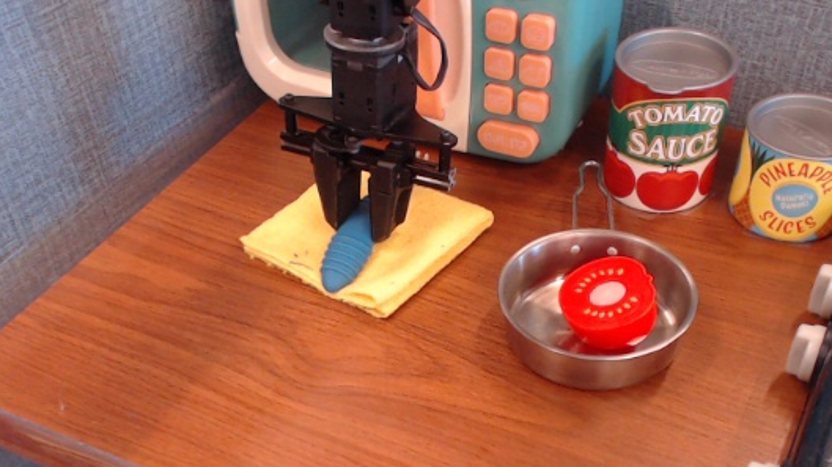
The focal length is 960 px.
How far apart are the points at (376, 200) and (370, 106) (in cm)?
5.2
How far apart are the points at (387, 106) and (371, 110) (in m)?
0.01
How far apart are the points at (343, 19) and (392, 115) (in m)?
0.06
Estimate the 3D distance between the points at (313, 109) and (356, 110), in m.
0.03
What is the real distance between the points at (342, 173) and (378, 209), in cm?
3.0
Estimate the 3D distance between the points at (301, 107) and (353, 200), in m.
0.06
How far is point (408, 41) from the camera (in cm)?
49.2
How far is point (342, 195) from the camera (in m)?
0.53
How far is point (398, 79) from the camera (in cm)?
49.4
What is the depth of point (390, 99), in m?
0.49
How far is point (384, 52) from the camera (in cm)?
46.5
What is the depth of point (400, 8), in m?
0.46
